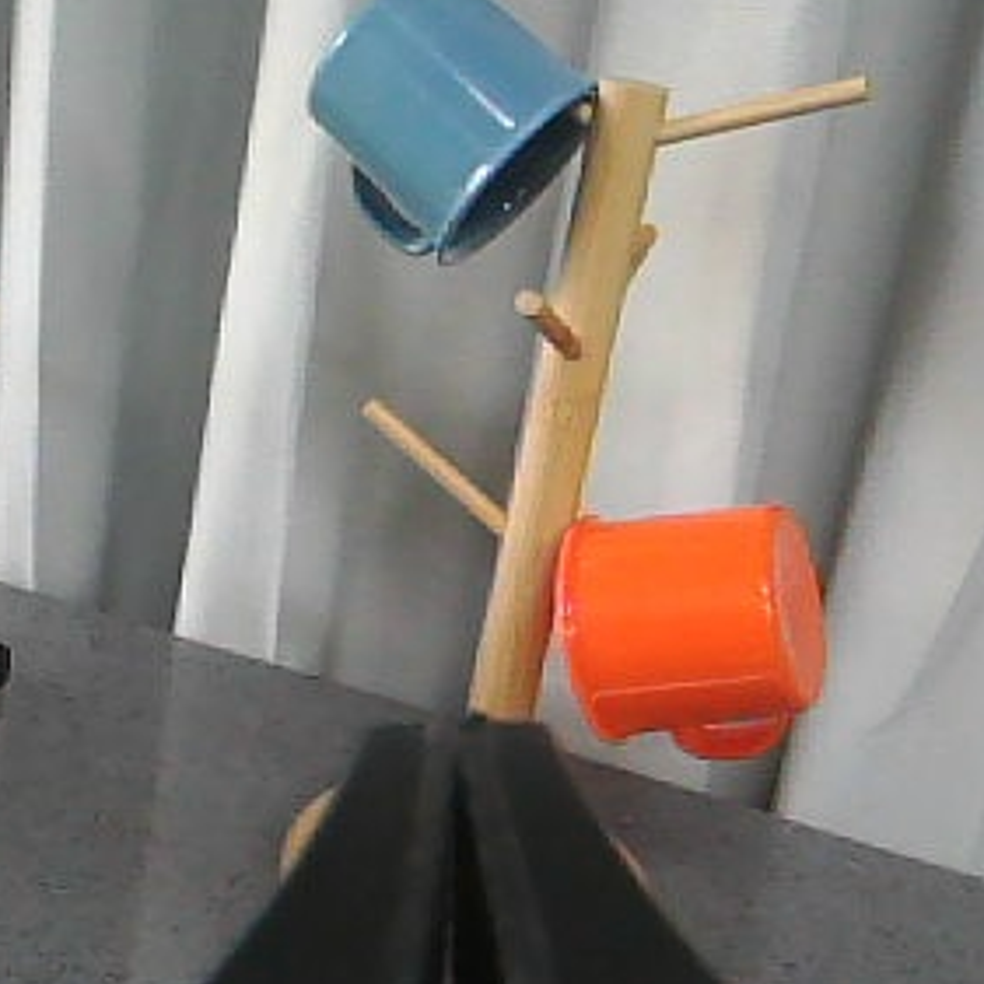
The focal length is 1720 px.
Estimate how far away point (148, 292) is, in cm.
75.7
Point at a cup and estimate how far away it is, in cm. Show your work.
Pixel: (453, 113)
Endpoints: (337, 37), (534, 194)
Size in pixels = √((534 − 337)² + (194 − 37)²) = 252 px
Physical size ≈ 8.0 cm
Distance = focal length × physical size ÷ size in pixels = 1720 × 8.0 ÷ 252 = 54.6 cm
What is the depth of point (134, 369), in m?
0.768
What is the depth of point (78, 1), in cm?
69.2
